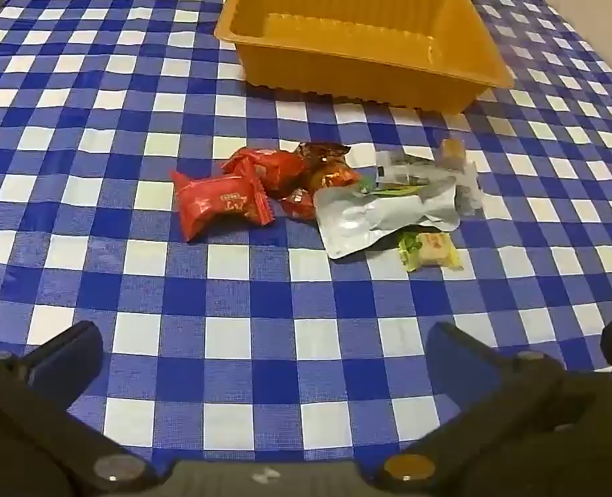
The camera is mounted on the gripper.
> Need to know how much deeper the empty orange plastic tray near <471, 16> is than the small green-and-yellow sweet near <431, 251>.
About 138 mm
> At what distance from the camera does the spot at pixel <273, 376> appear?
About 285 mm
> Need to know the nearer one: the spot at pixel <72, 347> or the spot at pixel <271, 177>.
The spot at pixel <72, 347>
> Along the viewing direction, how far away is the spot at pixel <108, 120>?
About 387 mm
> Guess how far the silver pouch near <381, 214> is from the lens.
About 348 mm
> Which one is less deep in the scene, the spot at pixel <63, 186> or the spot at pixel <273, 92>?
The spot at pixel <63, 186>
